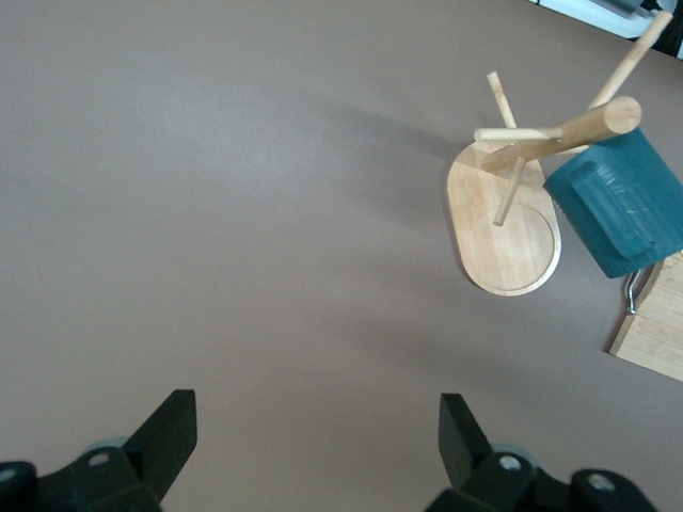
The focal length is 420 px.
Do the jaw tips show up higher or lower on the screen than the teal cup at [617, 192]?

Lower

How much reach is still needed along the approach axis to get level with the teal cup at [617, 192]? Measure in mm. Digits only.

149

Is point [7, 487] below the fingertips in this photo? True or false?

True

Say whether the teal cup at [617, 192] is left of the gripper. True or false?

False

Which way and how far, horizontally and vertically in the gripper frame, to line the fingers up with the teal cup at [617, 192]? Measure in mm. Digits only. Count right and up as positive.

(212, 100)

